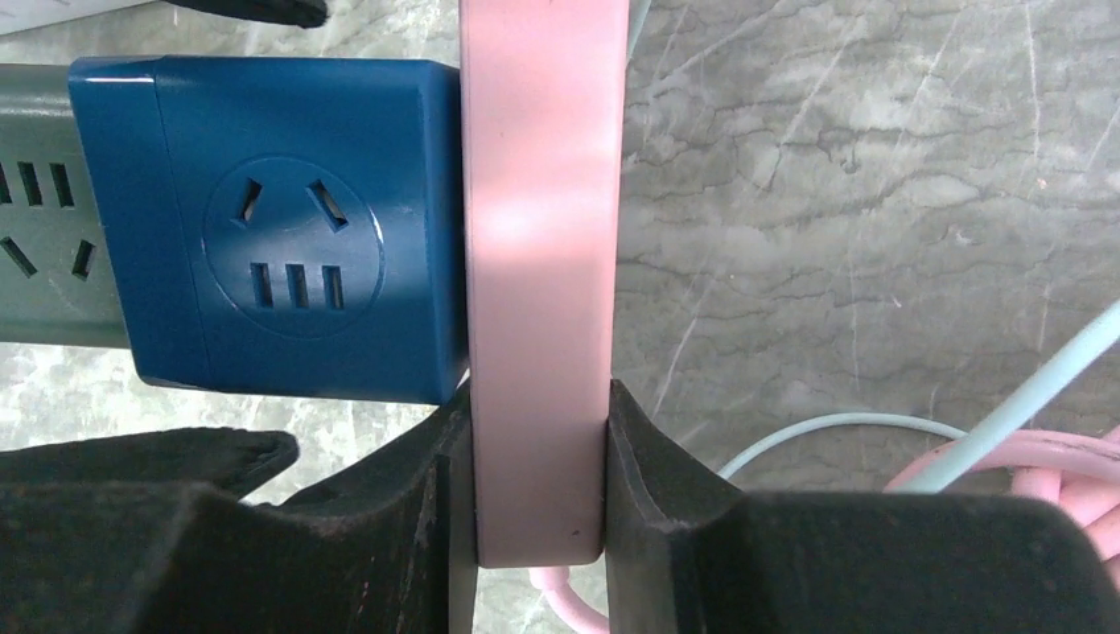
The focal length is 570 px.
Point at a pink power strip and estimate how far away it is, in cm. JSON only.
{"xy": [543, 239], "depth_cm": 9.7}
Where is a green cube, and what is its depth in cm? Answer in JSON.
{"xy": [38, 251], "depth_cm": 10.8}
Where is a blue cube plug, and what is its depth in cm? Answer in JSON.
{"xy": [276, 225], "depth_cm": 9.3}
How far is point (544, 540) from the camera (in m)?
0.116
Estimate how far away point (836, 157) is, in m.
0.150
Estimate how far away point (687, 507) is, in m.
0.038
